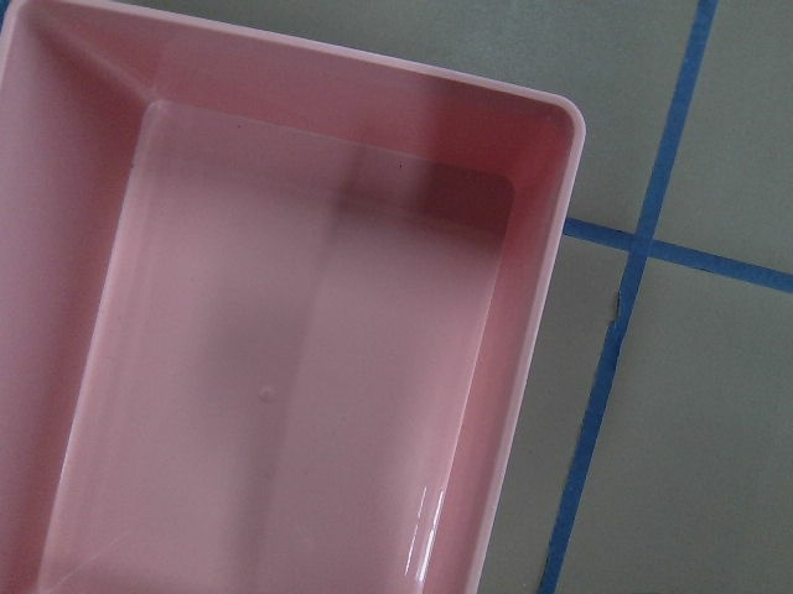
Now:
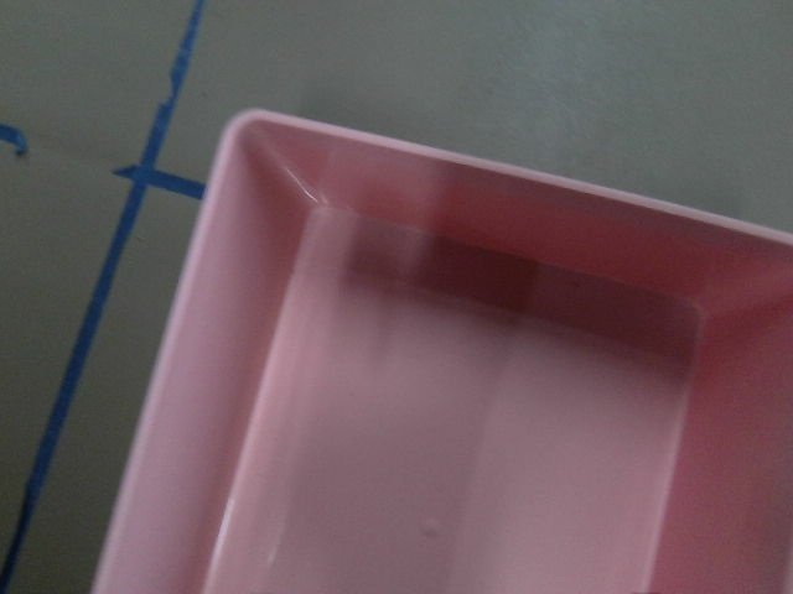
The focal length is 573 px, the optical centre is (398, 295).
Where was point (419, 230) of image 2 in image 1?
[250, 120]
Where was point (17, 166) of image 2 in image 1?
out of view
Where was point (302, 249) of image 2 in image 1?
[139, 143]
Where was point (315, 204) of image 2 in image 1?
[146, 97]
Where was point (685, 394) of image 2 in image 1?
[497, 262]
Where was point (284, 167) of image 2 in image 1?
[89, 52]
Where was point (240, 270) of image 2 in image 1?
[52, 155]
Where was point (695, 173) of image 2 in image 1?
[510, 54]
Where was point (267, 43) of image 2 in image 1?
out of view
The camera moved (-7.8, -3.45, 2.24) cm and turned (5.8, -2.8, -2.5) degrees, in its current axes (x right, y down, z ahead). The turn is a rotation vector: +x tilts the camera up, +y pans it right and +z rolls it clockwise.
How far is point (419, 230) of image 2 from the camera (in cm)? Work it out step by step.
Same point in image 1: (250, 120)
Lens distortion: small
Without the rotation = (250, 120) rotated by (-5.8, 2.8, 2.5) degrees = (289, 178)
Parallax in x = 289 - 419 = -130 px
Pixels from centre = 289 - 398 = -109 px
Depth = (focal length * move right - pixels from centre * move ahead) / parallax = (573 * (-7.8) - (-109) * 2.24) / (-130) = (-4469.4 - (-244.16)) / (-130) = -4225.24 / (-130) = 32.5 cm
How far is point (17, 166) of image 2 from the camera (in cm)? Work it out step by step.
Same point in image 1: out of view, so can't triangulate
Depth: about 35.9 cm
